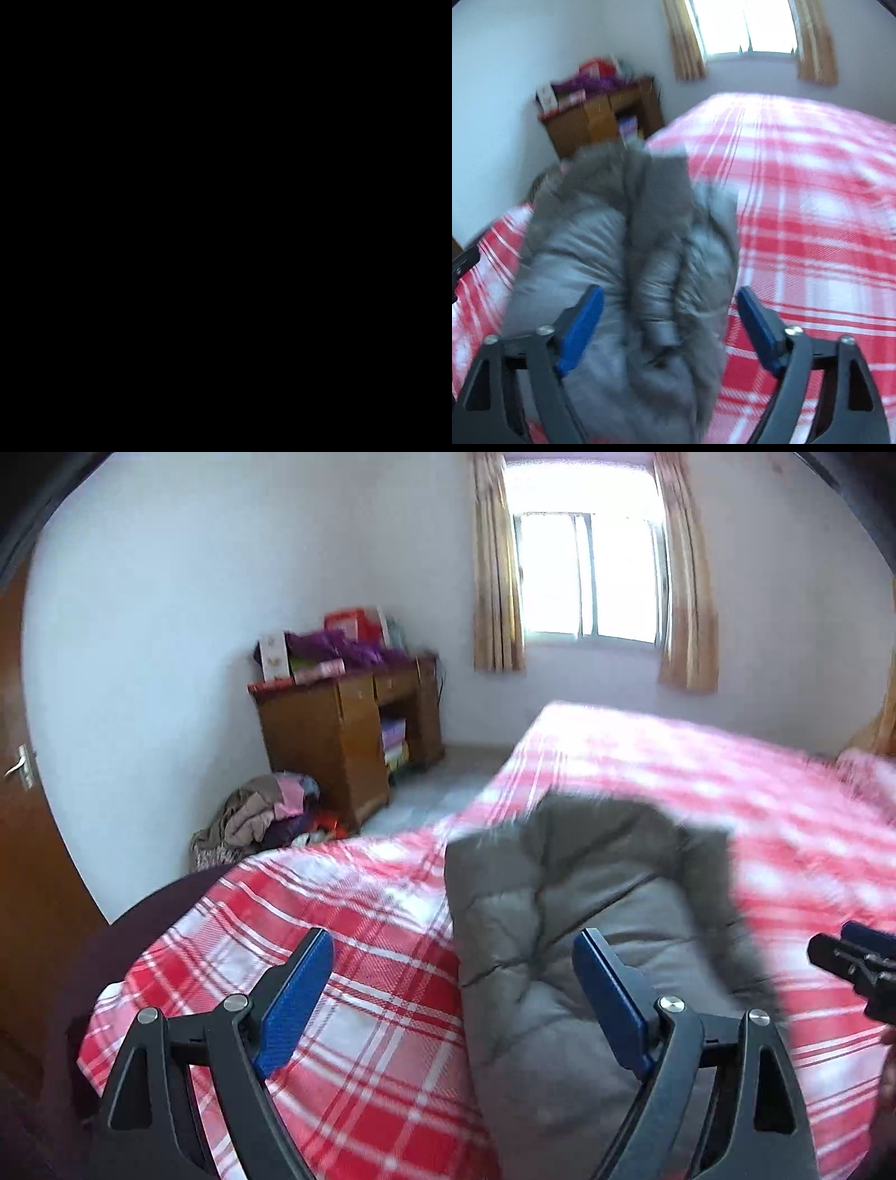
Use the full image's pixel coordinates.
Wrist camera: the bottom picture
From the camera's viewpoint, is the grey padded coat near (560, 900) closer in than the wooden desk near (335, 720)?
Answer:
yes
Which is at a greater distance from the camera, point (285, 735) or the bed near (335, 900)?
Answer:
point (285, 735)
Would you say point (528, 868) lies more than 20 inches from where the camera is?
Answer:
no
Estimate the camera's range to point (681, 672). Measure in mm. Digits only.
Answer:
1613
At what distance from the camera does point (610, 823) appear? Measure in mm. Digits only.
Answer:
284
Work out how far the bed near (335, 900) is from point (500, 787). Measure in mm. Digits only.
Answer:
393
